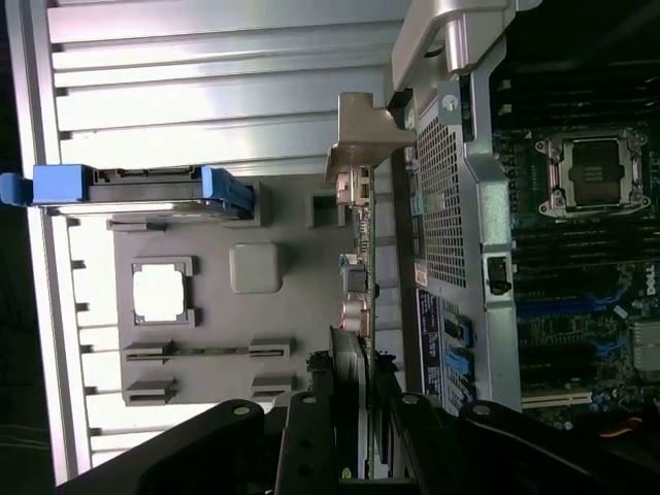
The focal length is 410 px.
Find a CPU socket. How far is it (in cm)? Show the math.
Pixel: (594, 167)
Endpoints: (548, 176), (641, 171)
Span in pixels = √((641 - 548)² + (176 - 171)²) = 93 px
Actual span ≈ 8.3 cm
Distance from the camera = focal length × actual span / span in pixels = 410 × 8.3 / 93 = 36.6 cm
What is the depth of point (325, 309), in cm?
37.4
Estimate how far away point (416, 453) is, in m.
0.082
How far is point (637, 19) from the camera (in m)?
0.273
